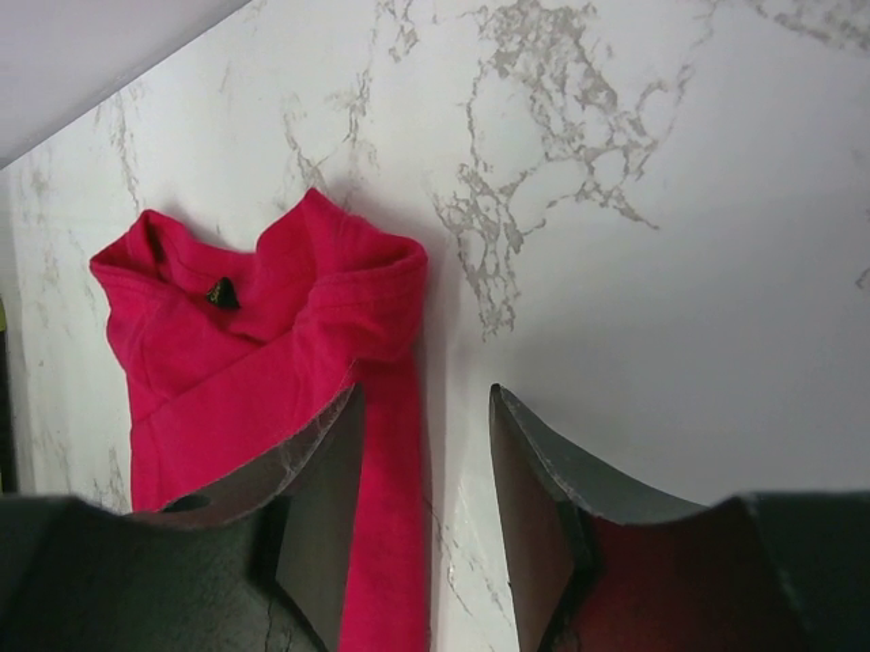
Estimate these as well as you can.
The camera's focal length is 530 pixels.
Q: gripper has to go right for the red cloth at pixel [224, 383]? True or false?
A: False
Q: Advance the TCP 2 cm along its approach direction: would it remain short of the red cloth? True or false?
A: True
